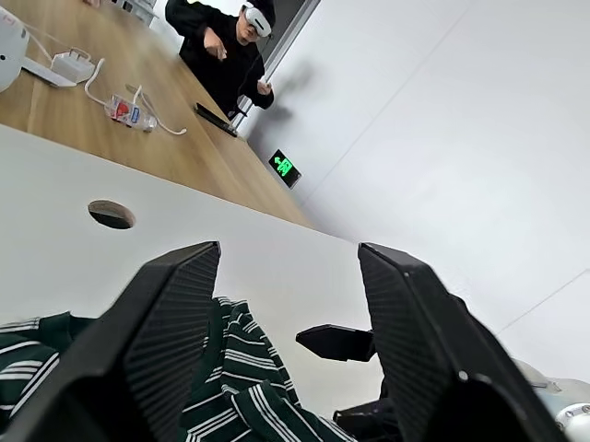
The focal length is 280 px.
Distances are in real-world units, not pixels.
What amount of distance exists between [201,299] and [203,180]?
51.6 cm

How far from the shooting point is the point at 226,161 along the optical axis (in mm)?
722

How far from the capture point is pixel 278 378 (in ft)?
0.941

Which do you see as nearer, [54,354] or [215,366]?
[54,354]

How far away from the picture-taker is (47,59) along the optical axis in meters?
0.481

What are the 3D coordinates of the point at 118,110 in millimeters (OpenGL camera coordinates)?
(-322, 226, -504)

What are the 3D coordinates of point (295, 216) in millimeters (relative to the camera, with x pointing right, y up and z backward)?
(-5, 52, -755)

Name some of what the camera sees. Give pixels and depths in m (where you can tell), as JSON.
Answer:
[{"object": "plain white wall", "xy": [443, 138]}, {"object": "long wooden table", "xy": [184, 157], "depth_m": 0.574}, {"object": "green exit sign", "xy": [282, 165]}]

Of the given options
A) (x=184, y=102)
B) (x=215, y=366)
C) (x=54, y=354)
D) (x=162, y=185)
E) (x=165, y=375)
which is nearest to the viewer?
(x=165, y=375)

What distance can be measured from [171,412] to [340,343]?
0.168 m

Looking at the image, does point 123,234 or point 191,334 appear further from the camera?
point 123,234

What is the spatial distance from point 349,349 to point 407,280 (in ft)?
0.557

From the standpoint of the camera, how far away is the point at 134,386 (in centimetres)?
5.2

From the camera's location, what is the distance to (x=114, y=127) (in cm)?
47.8

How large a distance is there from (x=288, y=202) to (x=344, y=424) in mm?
664

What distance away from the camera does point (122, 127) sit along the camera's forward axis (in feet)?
1.624

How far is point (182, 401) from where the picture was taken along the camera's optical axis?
0.073m

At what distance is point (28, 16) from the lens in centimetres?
55.7
